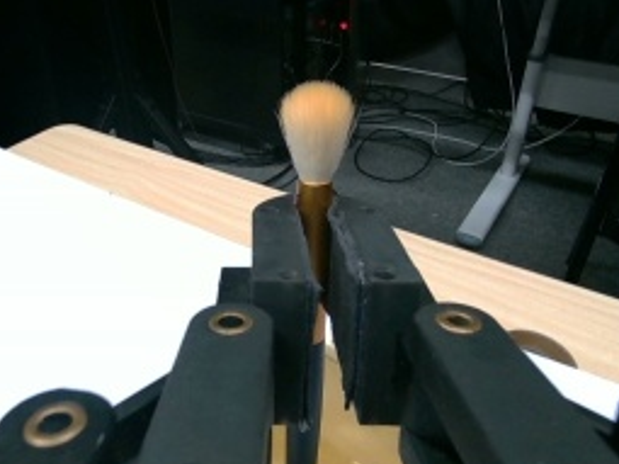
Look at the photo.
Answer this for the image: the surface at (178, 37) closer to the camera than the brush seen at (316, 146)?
nope
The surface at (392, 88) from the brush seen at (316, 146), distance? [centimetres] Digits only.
222.0
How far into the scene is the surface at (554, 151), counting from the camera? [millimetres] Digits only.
1792
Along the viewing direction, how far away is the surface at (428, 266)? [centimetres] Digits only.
40.8
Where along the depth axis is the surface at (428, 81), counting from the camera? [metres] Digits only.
2.157
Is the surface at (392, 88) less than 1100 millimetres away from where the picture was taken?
nope
